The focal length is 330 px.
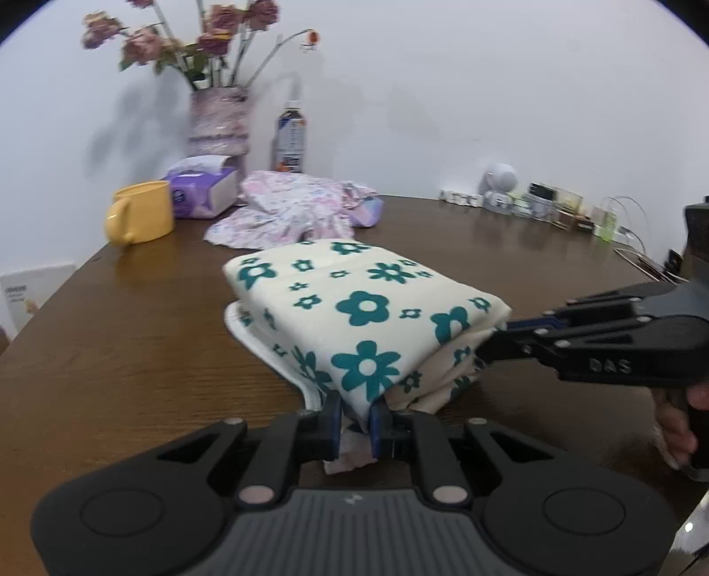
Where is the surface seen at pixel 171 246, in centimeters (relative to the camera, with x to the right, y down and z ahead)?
(-25.0, -10.1, 39.1)

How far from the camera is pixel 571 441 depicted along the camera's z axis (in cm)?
17.3

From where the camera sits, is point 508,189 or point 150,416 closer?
point 150,416

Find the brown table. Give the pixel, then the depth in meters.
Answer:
(133, 337), 0.226 meters

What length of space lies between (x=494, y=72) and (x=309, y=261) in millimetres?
831

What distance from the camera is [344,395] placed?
0.467 ft

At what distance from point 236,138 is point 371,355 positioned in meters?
0.608

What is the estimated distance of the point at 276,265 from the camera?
211 millimetres

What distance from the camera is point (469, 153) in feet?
2.447

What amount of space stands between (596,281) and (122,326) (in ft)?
2.119

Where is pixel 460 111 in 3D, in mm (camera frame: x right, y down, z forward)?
(268, -529, 680)

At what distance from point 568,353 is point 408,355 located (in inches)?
3.04

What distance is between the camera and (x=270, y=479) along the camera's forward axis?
0.065m

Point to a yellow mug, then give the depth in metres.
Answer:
(140, 217), 0.384 metres

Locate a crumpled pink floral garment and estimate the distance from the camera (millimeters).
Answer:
[288,208], 468 millimeters

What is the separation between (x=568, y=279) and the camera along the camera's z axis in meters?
0.419

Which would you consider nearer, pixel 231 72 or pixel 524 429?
pixel 524 429

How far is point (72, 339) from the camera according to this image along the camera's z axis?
0.693ft

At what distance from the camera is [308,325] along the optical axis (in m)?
0.166

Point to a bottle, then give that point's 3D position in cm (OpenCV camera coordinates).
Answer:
(290, 138), at (-13.3, -38.0, 60.0)

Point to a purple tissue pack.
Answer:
(204, 191)

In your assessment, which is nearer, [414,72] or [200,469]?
[200,469]
